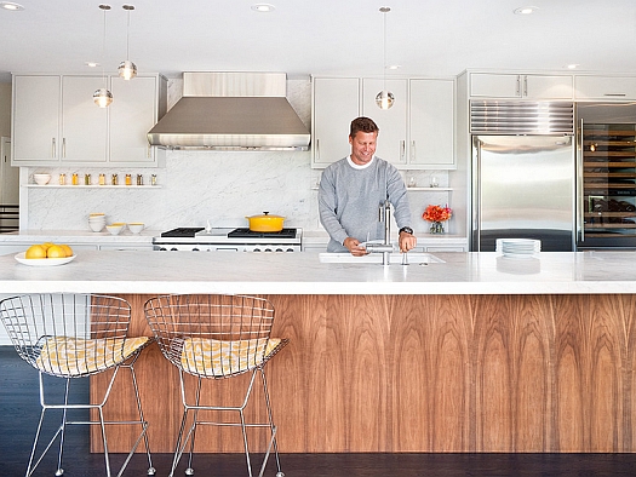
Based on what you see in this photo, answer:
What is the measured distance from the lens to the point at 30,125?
5.38 m

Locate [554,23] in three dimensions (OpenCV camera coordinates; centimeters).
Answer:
(145, -132, 400)

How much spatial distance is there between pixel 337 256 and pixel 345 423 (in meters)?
0.87

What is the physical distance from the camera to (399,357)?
9.61 ft

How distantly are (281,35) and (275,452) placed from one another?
2.67 meters

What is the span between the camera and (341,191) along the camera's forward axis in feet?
12.6

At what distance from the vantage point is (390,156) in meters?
5.46

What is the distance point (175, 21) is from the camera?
3938mm

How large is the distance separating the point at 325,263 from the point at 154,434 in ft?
3.64

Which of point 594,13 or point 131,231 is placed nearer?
point 594,13

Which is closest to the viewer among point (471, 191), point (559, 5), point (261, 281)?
point (261, 281)

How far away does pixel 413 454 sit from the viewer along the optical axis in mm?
2945

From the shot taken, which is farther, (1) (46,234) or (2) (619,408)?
(1) (46,234)

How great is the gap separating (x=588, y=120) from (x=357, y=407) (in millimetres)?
3509

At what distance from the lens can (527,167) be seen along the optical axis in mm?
5191

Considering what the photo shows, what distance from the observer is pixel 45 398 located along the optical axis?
12.1 feet

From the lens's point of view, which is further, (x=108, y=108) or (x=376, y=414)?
(x=108, y=108)

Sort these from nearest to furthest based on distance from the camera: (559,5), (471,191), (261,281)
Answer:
(261,281) < (559,5) < (471,191)

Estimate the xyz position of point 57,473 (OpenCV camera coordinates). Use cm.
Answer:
(-108, 97, 266)

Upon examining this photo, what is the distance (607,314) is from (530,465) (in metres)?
0.76

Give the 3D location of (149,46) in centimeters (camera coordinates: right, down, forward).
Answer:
(-119, -136, 455)

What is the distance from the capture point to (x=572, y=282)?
8.31ft

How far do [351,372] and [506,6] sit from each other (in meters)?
2.24
